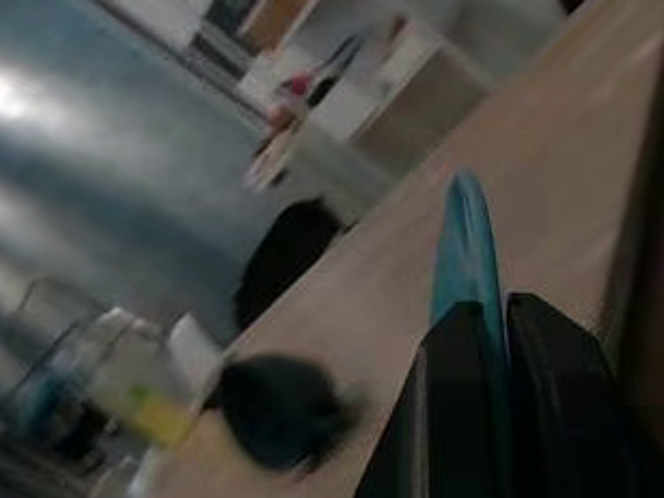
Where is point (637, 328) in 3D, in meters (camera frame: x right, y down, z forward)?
(0.135, 0.035, 0.374)

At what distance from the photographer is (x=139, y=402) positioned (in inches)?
48.77

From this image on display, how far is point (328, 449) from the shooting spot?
626 millimetres

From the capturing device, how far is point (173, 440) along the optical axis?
48.51 inches

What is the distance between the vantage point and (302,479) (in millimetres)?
637

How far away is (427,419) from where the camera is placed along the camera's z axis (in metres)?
0.079

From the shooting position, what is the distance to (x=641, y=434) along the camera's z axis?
77mm

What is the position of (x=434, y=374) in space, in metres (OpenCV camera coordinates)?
(0.010, 0.012, 0.084)

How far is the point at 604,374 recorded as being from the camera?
0.083 metres

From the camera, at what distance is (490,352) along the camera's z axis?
0.092 meters

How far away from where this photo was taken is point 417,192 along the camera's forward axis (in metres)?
0.874

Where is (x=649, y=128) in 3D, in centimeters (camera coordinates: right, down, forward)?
(17.6, -6.7, 46.4)
